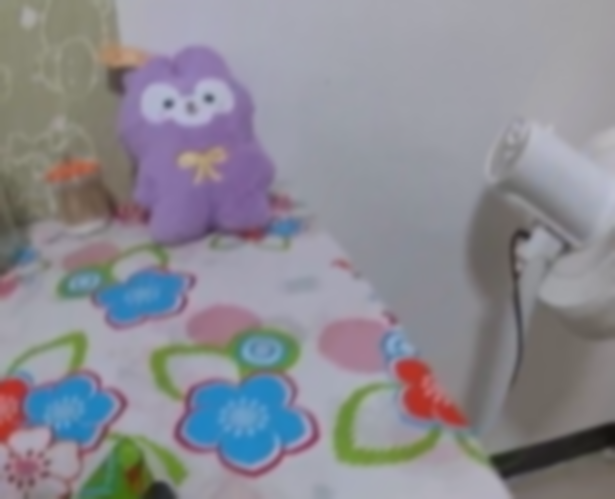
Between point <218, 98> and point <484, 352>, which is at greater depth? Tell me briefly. Point <484, 352> is further.
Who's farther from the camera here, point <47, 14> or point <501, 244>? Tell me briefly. Point <501, 244> is the farther one.
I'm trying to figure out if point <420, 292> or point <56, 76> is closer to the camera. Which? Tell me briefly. Point <56, 76> is closest.
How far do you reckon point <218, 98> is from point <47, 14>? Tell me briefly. The distance is about 21.8 cm.
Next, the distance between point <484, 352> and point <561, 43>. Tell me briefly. It comes to 52.5 cm.
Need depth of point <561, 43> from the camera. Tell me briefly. Its depth is about 72.7 cm.
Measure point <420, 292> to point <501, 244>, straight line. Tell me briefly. 15.5 cm
